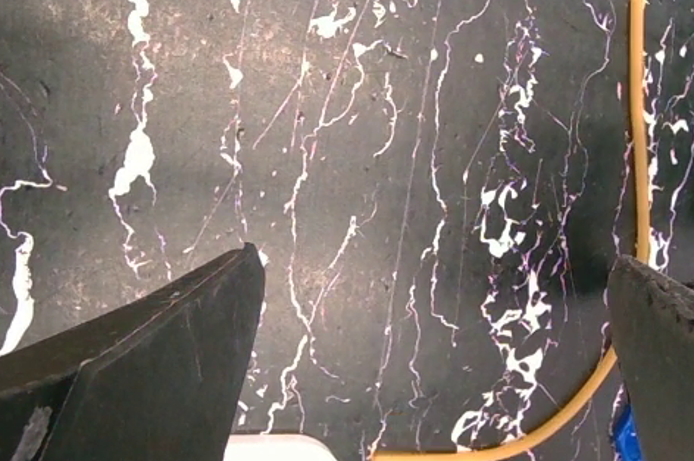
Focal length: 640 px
remaining end effector advance to the tan rubber tube seen at (388, 460)	2.3 centimeters
end effector lateral offset to the tan rubber tube seen at (388, 460)	2.5 centimeters to the left
